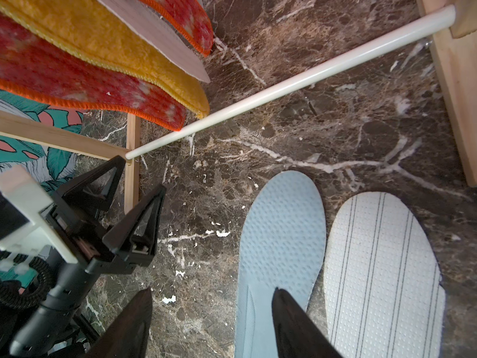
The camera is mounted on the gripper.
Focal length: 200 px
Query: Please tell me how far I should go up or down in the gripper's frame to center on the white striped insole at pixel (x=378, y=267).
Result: Go 4.2 centimetres down.
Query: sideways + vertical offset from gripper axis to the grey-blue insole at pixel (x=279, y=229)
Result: It's 7.2 centimetres to the right and 4.8 centimetres down.
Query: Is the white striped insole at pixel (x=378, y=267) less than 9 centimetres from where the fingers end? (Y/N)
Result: N
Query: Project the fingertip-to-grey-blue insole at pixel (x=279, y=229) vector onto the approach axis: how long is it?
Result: Estimated 10.8 centimetres.
